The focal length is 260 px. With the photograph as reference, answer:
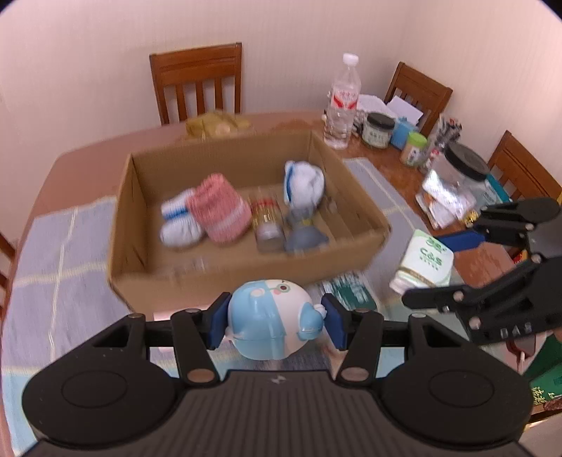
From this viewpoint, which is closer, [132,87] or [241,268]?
[241,268]

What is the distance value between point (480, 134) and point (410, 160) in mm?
685

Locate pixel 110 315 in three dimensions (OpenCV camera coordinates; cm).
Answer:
(-21.6, 10.2, 27.7)

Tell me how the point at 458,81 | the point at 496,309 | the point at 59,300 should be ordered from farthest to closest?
the point at 458,81 > the point at 59,300 > the point at 496,309

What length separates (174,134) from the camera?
0.573 meters

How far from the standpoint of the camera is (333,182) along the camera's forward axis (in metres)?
0.372

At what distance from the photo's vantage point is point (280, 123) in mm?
639

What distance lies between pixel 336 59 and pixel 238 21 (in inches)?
20.88

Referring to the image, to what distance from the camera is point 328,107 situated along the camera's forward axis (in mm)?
523

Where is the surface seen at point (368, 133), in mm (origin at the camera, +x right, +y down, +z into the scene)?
(222, -251, 582)

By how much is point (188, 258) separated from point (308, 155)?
0.255 m

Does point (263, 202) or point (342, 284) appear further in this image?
point (263, 202)

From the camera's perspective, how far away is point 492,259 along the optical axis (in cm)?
40.1

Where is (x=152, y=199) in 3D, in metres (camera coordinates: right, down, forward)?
(-0.208, -0.061, 0.397)

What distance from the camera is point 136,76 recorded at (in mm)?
835

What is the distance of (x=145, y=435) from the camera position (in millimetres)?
35

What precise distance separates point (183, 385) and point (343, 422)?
4.0 centimetres

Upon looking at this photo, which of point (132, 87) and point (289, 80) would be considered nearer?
point (132, 87)

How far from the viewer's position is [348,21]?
3.015 feet

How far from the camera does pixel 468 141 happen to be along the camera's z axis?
90.7cm

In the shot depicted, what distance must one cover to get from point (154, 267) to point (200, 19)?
3.358ft

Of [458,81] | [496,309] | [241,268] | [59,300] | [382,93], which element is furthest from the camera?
[382,93]

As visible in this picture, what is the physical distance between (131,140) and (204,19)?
0.676 meters
